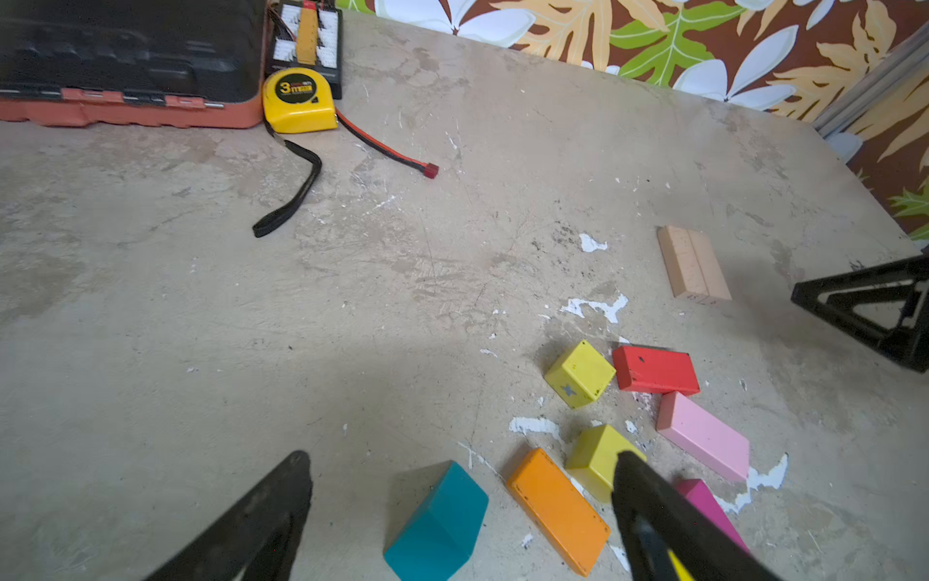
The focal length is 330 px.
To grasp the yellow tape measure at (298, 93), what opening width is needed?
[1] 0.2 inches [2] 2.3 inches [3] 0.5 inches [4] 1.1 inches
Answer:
[2] 2.3 inches
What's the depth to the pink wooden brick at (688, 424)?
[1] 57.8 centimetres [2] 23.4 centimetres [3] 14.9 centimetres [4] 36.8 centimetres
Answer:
[2] 23.4 centimetres
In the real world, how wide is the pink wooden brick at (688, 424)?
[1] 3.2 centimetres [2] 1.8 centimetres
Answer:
[1] 3.2 centimetres
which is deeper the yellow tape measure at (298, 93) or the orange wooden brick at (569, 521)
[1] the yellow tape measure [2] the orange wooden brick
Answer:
[1] the yellow tape measure
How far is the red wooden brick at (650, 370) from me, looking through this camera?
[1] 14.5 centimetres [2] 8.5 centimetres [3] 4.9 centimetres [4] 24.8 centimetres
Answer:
[4] 24.8 centimetres
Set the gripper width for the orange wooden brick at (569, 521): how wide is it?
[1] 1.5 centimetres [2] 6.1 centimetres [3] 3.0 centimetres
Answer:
[3] 3.0 centimetres
